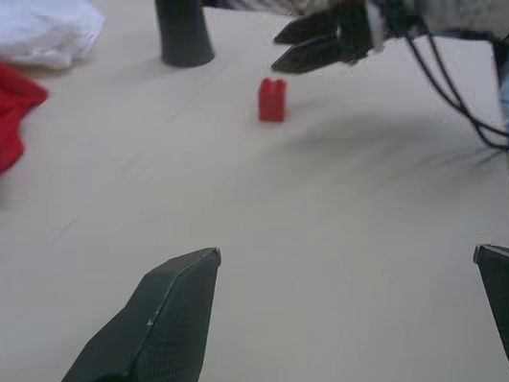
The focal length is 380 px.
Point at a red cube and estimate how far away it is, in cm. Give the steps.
Position in the image: (271, 99)
Opposite edges: (270, 122), (272, 78)
Apparent size = √((272 − 270)² + (122 − 78)²) = 44 px
Real size ≈ 4.8 cm
Depth = focal length × real size / apparent size = 380 × 4.8 / 44 = 41.5 cm
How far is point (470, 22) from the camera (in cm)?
32.6
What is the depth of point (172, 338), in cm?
6.8
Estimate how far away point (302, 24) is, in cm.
36.4
